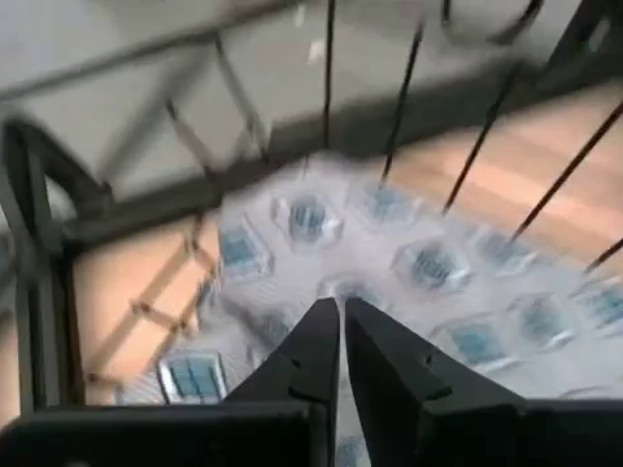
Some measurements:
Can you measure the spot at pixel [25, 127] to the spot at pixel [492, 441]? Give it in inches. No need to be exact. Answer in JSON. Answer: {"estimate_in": 11}
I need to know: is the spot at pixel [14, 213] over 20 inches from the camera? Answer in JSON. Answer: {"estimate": false}
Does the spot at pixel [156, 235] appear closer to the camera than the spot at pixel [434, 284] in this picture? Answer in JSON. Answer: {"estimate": false}
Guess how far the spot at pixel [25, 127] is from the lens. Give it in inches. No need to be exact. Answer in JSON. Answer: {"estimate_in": 9}
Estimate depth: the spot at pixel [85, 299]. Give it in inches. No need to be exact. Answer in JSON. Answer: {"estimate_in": 9}
